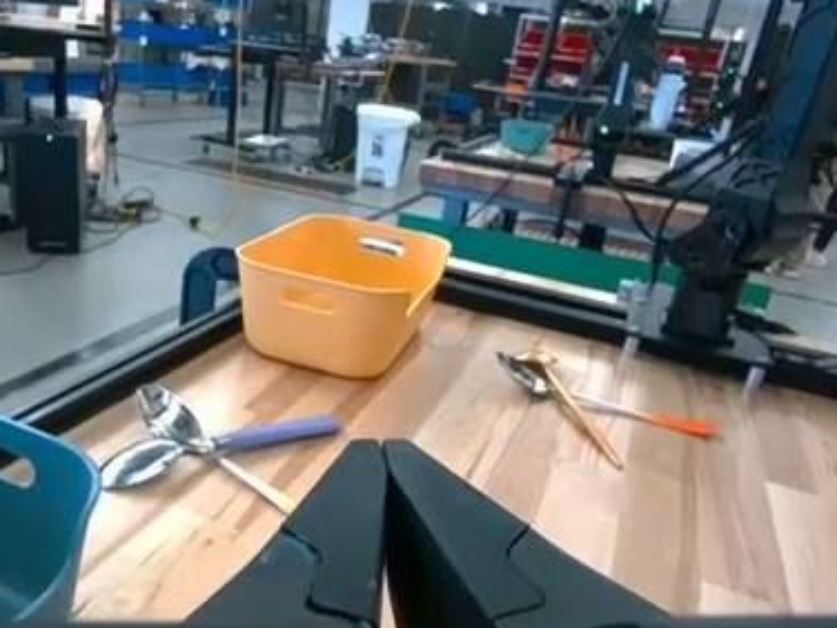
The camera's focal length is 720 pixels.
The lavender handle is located 34.8cm from the end effector's fingertips.
